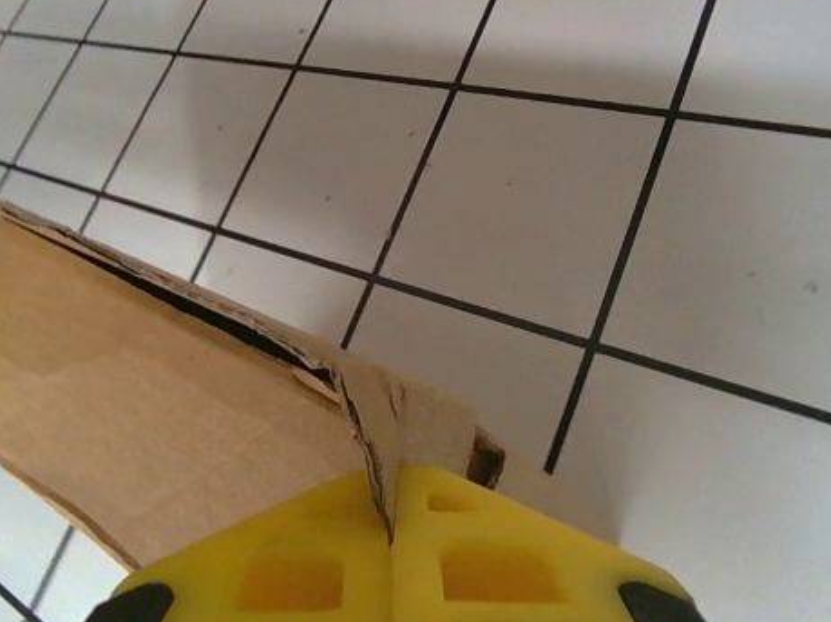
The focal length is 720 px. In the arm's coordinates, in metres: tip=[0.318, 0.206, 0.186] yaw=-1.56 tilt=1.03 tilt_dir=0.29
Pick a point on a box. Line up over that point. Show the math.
Box: at (42, 373)
Where the gripper would land: (614, 583)
Gap right in the image ≈ -0.100 m
Gap up in the image ≈ 0.041 m
Image right, in the arm's axes = (cos(yaw), sin(yaw)) = (cos(-1.56), sin(-1.56)) = (0.011, -1.000)
Image up, in the arm's axes = (-sin(yaw), cos(yaw)) = (1.000, 0.011)
Move = gap right × image right + gap up × image up = -0.100 × (0.011, -1.000) + 0.041 × (1.000, 0.011) = (0.040, 0.100) m
New position = tip + move = (0.318, 0.206) + (0.040, 0.100) = (0.358, 0.306) m
Length of the move = √(0.040² + 0.100²) = 0.108 m
Lined up before the move (within 0.02 m)? 0.108 ≥ 0.02, so no
